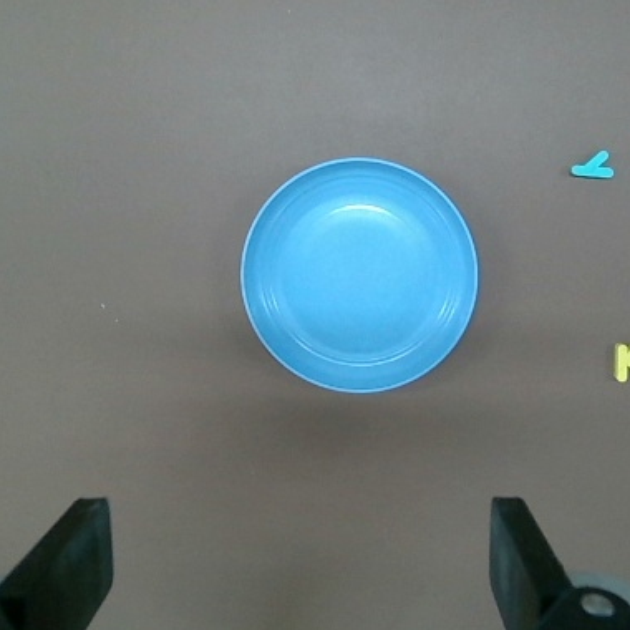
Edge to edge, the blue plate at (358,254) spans 19.5 cm.
